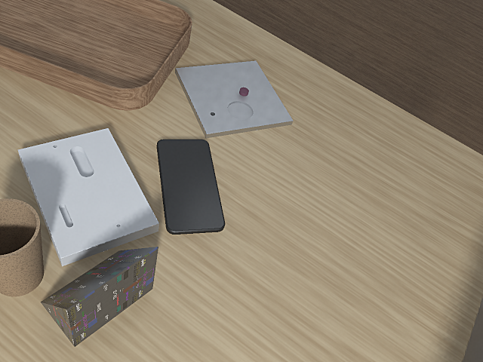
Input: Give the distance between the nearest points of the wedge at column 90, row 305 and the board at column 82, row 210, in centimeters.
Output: approx. 0.6 cm
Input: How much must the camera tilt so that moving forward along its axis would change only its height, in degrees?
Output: approx. 40 degrees
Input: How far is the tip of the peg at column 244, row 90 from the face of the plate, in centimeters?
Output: approx. 0.6 cm
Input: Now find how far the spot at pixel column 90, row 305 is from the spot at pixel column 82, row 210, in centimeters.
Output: approx. 15.7 cm
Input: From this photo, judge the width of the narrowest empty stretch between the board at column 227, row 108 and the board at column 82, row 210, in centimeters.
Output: approx. 13.4 cm
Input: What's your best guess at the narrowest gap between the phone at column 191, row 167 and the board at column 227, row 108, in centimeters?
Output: approx. 1.0 cm
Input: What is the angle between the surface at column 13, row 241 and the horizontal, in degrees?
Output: approx. 86 degrees
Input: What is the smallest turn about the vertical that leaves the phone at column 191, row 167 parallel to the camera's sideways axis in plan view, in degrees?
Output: approx. 79 degrees
